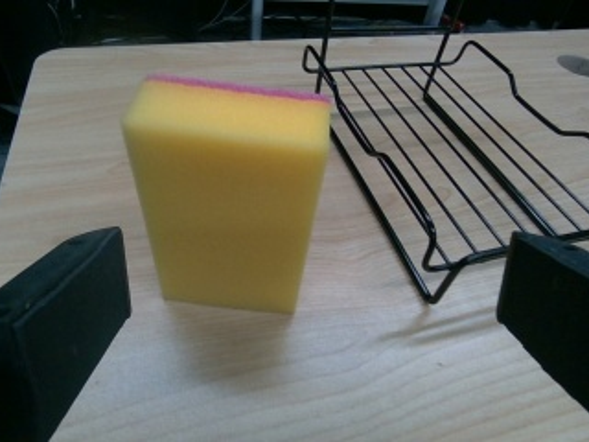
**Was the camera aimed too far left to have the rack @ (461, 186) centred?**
yes

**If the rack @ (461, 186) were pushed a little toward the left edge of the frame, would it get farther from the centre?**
no

